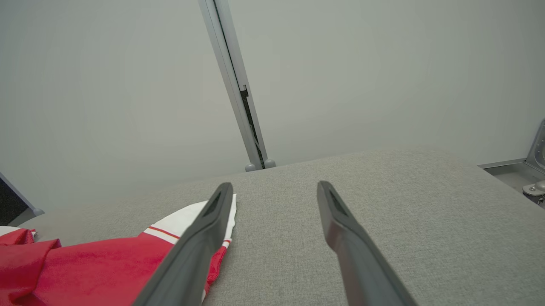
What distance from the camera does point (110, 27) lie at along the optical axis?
1.771 feet

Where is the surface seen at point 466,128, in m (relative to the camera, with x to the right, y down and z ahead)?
(0.635, -0.136, 0.670)

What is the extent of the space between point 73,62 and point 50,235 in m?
0.493

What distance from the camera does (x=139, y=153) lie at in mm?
732

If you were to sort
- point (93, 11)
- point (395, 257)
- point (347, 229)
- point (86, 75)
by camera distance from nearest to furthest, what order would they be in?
1. point (347, 229)
2. point (395, 257)
3. point (93, 11)
4. point (86, 75)

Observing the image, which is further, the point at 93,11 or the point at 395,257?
the point at 93,11

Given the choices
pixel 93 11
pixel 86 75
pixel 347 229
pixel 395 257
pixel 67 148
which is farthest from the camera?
pixel 67 148

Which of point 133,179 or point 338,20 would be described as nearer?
point 338,20

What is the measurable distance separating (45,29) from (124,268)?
0.724m

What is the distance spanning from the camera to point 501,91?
601mm

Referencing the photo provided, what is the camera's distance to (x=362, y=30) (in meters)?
0.545

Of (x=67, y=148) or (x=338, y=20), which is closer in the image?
(x=338, y=20)

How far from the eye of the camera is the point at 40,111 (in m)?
0.647

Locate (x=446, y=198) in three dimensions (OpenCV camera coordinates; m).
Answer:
(0.235, 0.039, 0.280)

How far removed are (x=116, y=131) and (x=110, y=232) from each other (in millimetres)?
468

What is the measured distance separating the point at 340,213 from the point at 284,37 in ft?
1.998

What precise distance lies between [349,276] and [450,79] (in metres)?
0.783

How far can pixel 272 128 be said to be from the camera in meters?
0.703

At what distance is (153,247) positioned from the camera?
282mm

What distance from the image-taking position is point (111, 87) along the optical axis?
24.32 inches

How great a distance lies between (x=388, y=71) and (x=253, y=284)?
653mm

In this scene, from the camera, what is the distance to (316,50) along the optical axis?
57.6 centimetres

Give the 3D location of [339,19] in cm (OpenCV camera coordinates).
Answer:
(17.3, -39.0, 53.5)
